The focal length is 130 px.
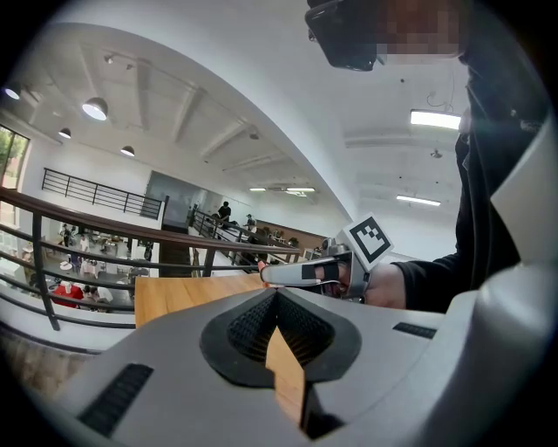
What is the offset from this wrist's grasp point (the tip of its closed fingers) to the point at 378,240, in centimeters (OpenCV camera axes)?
(13.1, -3.1, 4.4)

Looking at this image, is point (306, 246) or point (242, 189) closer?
point (306, 246)

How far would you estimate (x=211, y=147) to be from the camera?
13.179ft

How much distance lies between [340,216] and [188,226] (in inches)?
245.63

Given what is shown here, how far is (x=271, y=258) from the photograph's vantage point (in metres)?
2.375

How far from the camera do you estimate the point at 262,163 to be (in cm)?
433.9

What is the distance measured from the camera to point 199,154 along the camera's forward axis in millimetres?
4561

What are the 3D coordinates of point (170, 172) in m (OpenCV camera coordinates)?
(-4.088, -1.982, 4.028)

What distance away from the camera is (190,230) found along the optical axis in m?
4.798

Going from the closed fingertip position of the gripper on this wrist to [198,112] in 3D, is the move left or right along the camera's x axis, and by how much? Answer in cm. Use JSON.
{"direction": "left", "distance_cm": 208.8}

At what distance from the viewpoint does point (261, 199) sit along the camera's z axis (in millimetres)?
6779

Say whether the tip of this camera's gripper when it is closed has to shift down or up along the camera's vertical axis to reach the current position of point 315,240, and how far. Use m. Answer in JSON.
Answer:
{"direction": "down", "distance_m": 0.594}

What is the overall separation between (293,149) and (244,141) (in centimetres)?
291.4

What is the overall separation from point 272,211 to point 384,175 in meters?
4.729

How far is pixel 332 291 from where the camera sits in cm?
17.4

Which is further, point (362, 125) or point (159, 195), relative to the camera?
point (159, 195)

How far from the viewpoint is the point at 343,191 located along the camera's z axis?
2632mm

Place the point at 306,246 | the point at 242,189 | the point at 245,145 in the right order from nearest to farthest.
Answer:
the point at 245,145 < the point at 306,246 < the point at 242,189

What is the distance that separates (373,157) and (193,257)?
19.345ft

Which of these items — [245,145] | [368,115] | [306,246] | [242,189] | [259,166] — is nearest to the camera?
[368,115]

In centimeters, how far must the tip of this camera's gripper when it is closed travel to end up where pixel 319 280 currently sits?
6.9

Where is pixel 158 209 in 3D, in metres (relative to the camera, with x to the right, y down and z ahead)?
(-4.364, -0.522, 3.840)

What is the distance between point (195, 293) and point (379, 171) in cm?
411.2

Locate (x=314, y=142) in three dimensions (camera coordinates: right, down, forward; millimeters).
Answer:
(476, -1055, 1514)

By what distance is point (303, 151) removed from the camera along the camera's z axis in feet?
4.463

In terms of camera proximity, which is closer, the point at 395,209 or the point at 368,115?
the point at 368,115

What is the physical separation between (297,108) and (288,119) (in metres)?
0.296
